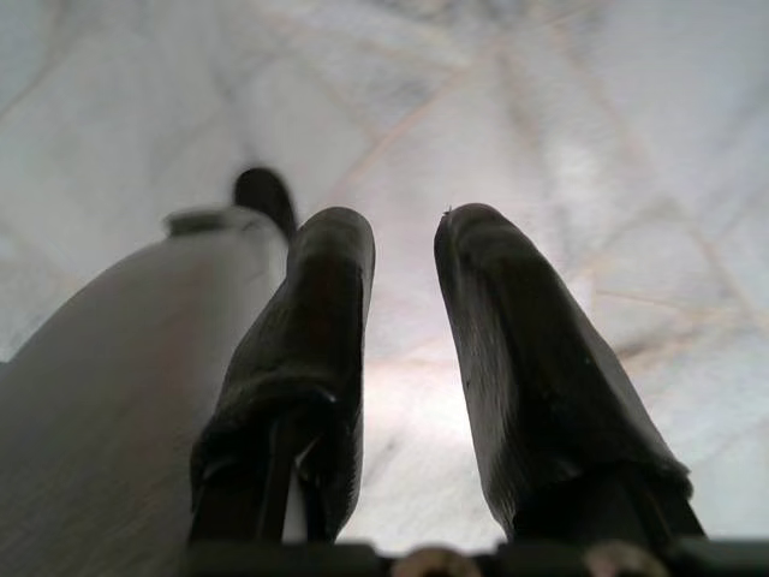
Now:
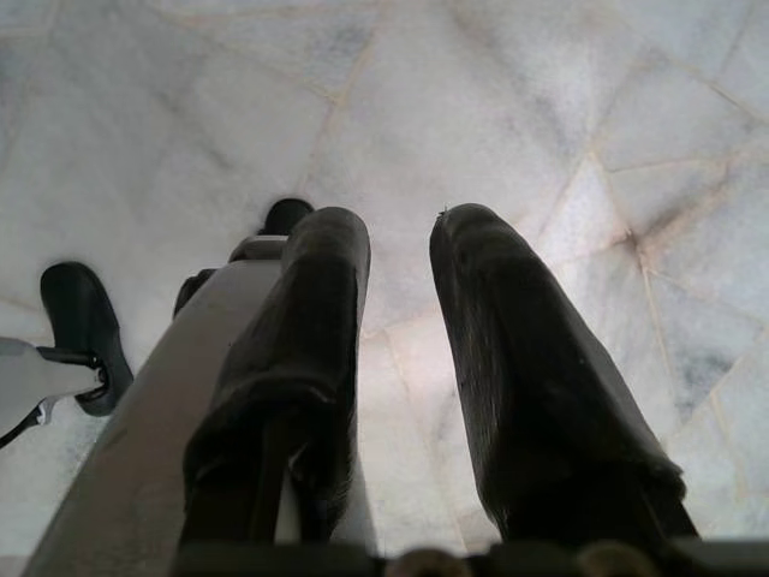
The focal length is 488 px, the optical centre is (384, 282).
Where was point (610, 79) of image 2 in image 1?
[625, 212]
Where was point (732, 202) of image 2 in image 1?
[690, 354]
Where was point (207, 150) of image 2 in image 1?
[243, 143]
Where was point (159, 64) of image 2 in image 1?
[228, 47]
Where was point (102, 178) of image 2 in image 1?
[131, 131]
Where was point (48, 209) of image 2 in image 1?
[65, 141]
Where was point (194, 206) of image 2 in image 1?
[211, 189]
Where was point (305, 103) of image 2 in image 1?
[351, 134]
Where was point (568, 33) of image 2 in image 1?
[603, 159]
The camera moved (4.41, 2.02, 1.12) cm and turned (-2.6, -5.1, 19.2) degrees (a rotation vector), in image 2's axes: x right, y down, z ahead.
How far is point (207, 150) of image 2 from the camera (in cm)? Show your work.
Match in image 1: (243, 143)
Lens distortion: small
Without the rotation = (243, 143) rotated by (2.6, 5.1, -19.2) degrees = (246, 170)
Parallax in x = 246 − 207 = 39 px
Pixels from centre = 246 − 384 = -138 px
Depth = (focal length × move right − pixels from centre × move ahead) ÷ parallax = (488 × 4.41 − (-138) × 1.12) ÷ 39 = (2152.08 − (-154.56)) ÷ 39 = 2306.64 ÷ 39 = 59.1 cm
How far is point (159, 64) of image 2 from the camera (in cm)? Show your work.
Match in image 1: (228, 47)
Lens distortion: small
Without the rotation = (228, 47) rotated by (2.6, 5.1, -19.2) degrees = (201, 84)
Parallax in x = 201 − 159 = 42 px
Pixels from centre = 201 − 384 = -183 px
Depth = (focal length × move right − pixels from centre × move ahead) ÷ parallax = (488 × 4.41 − (-183) × 1.12) ÷ 42 = (2152.08 − (-204.96)) ÷ 42 = 2357.04 ÷ 42 = 56.1 cm
